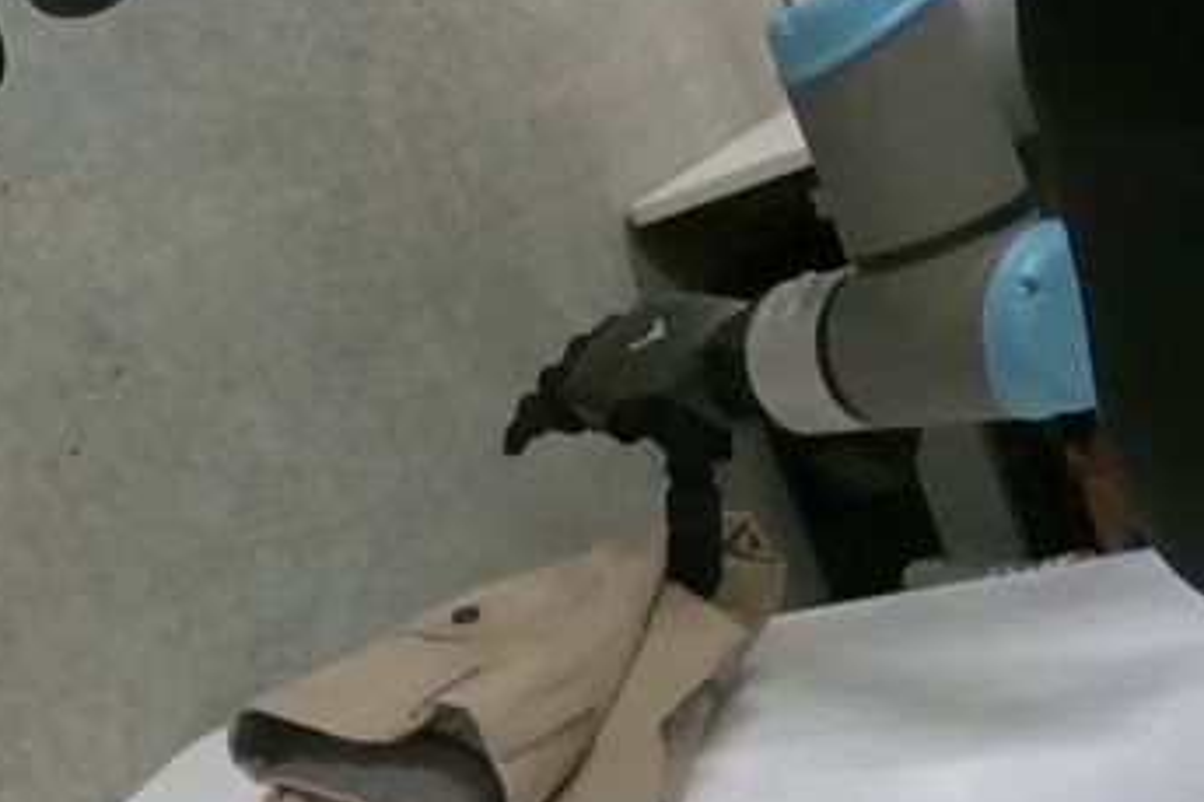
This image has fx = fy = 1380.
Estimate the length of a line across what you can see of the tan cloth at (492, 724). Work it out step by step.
Real span ≈ 22.0 cm
Endpoints: (256, 779), (734, 670)
Span in the image = √((734 − 256)² + (779 − 670)²) = 490 px
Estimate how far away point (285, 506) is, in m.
1.067
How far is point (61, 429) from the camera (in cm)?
89.6
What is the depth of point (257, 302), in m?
1.097
